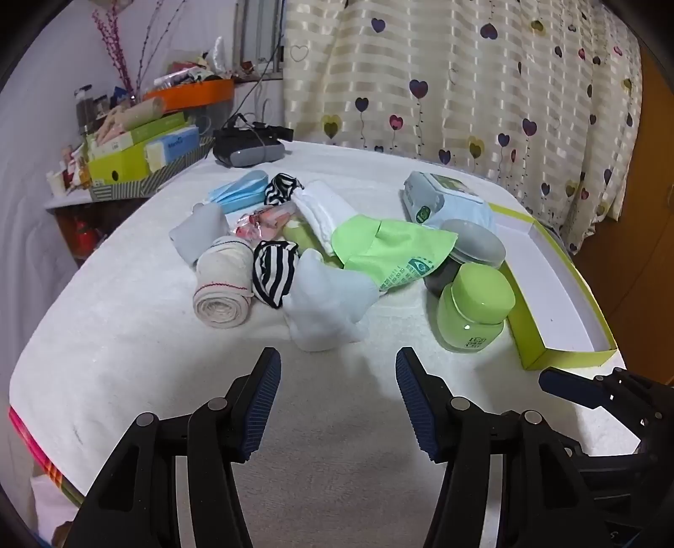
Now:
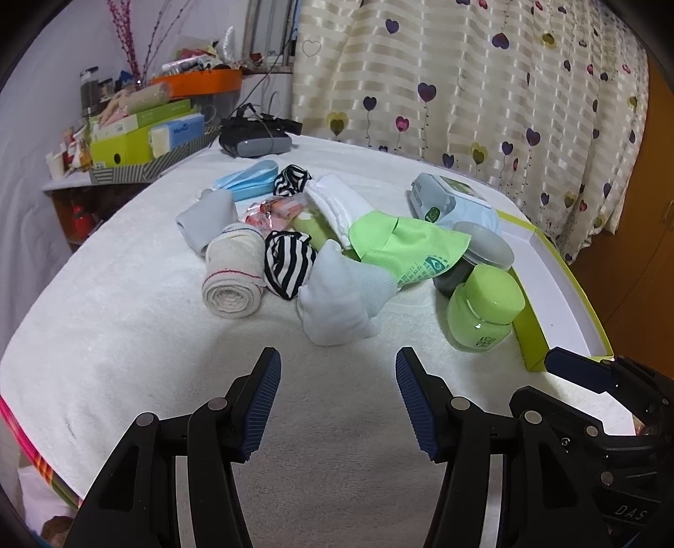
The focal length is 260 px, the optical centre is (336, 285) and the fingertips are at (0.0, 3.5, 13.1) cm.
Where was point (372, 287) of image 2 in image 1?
[352, 293]
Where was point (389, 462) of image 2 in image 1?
[374, 466]
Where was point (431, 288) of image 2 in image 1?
[422, 288]
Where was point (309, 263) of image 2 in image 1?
[295, 271]
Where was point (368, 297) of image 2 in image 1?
[349, 304]
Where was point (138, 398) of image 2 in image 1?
[138, 405]
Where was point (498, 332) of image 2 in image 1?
[489, 332]
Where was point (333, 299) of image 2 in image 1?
[314, 308]
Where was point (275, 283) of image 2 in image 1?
[263, 292]
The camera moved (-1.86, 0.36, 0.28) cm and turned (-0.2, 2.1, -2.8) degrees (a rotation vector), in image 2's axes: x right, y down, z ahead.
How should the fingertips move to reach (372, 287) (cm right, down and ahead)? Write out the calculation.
In image 1: (352, 293)
Lens distortion: small
Corrected for the turn = (352, 293) rotated by (0.2, -2.1, 2.8) degrees = (342, 293)
Disparity in x = 342 - 372 = -30 px
Pixels from centre = 342 - 336 = 6 px
Depth = (focal length * move right - pixels from centre * move ahead) / disparity = (260 * (-1.86) - 6 * 0.28) / (-30) = (-483.6 - 1.68) / (-30) = -485.28 / (-30) = 16.2 cm
Right of the camera = (x - centre x) * depth / focal length = (372 - 336) * 16.2 / 260 = 2.2 cm
Down from the camera = (y - centre y) * depth / focal length = (287 - 285) * 16.2 / 260 = 0.1 cm
Offset = (right, down, depth) - fingertips = (2.2, 0.1, 16.2) - (0.0, 3.5, 13.1) = (2.2, -3.4, 3.1) cm
Between the fingers? no
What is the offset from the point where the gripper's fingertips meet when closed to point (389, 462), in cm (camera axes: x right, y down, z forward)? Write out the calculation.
In image 1: (374, 466)
Lens distortion: too large to triangulate
Depth by eye ≈ 12.7 cm
Right of the camera ≈ 3.1 cm
Down from the camera ≈ 10.5 cm
Offset = (right, down, depth) - fingertips = (3.1, 10.5, 12.7) - (0.0, 3.5, 13.1) = (3.1, 7.0, -0.4) cm
Between the fingers? no
